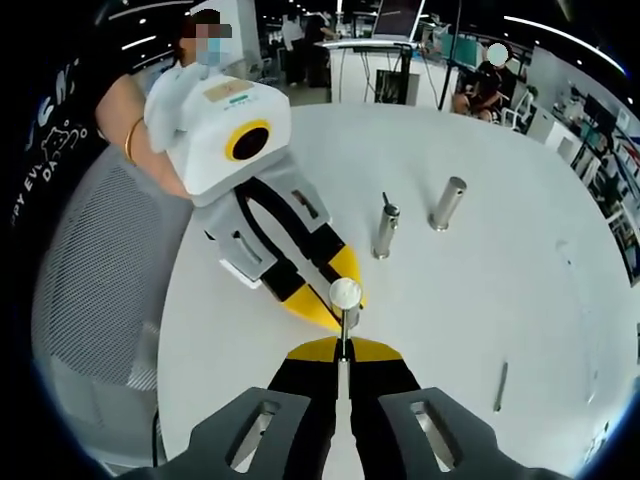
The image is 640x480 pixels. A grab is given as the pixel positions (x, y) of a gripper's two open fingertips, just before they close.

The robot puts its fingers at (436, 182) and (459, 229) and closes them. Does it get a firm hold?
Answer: Yes

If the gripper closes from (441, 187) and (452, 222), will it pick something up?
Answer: Yes

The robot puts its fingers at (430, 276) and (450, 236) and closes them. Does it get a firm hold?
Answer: No

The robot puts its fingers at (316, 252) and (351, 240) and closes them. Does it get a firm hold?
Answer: No

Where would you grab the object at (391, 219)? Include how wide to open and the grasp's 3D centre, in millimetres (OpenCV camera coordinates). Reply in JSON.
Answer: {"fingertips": [[368, 254], [400, 218]], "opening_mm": 50, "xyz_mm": [45, -8, 178]}

